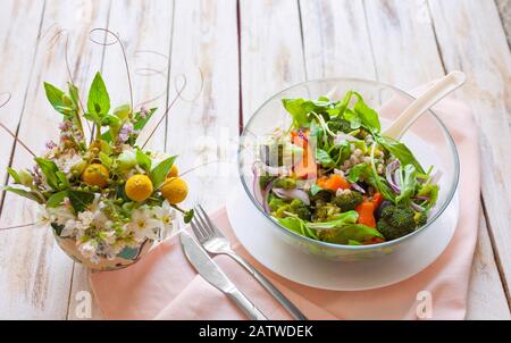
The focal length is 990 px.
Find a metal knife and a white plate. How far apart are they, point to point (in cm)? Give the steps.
Metal knife: at (217, 276), depth ≈ 95.3 cm
White plate: at (332, 270), depth ≈ 95.5 cm
Offset across the image ≈ 11.1 cm
Depth offset = 95.5 − 95.3 = 0.2 cm
Distance = √(offset across the image² + depth offset²) = √(11.1² + 0.2²) = 11.1 cm
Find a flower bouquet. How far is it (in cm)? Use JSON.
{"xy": [102, 182], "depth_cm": 88.6}
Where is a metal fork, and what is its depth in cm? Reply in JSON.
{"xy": [225, 248], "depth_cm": 97.3}
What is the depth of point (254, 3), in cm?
125.5
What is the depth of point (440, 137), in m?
1.021
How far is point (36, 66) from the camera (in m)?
1.165
